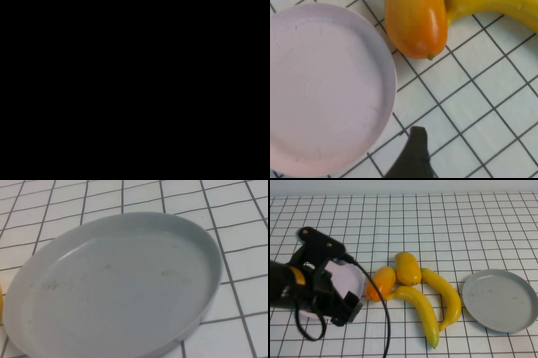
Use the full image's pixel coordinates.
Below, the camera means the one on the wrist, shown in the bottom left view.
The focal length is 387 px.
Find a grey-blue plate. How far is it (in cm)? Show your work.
Pixel: (114, 288)
Edges: (3, 321), (221, 266)
Size in the image = √((221 − 3)² + (321 − 266)²) = 225 px
True size ≈ 18.5 cm
Depth = focal length × true size ÷ size in the image = 387 × 18.5 ÷ 225 = 31.8 cm
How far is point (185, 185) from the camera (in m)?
0.470
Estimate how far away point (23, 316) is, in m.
0.337
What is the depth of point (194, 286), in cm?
32.8
